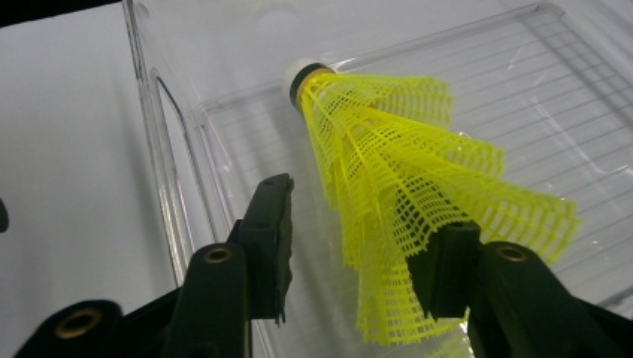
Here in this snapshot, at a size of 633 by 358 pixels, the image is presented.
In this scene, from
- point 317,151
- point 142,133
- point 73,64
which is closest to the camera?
point 317,151

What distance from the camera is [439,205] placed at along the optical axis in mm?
77

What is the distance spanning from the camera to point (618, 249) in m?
0.151

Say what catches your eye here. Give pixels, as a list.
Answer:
- yellow shuttlecock [403, 196]

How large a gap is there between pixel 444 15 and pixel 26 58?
0.272 metres

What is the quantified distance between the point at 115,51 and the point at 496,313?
24.0cm

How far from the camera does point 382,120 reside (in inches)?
4.22

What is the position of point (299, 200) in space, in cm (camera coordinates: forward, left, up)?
(16.1, 0.8, -1.1)

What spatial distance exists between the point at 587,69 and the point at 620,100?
0.027m

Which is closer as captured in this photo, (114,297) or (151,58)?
(114,297)

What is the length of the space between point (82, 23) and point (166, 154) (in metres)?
0.126

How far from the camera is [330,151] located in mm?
110

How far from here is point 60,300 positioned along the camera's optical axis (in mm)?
139

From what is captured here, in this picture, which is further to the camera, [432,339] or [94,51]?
[94,51]

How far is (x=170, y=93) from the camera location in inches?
7.47

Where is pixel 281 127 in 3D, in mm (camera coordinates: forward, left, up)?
(180, 19, 28)

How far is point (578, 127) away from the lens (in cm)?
18.1

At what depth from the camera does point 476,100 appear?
0.191 metres
